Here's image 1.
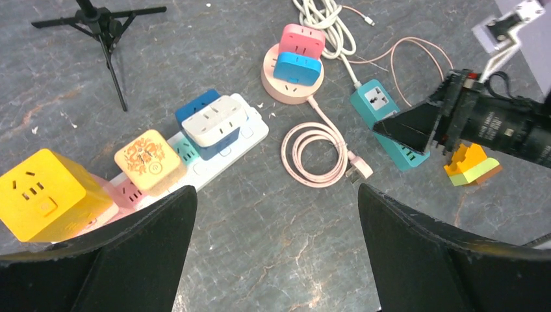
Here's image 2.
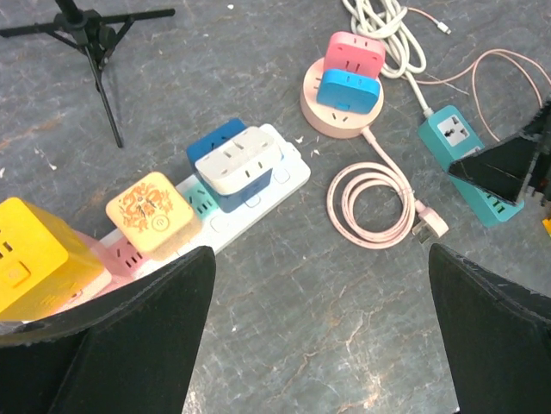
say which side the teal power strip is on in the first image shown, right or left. right
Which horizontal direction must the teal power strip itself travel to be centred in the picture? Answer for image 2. left
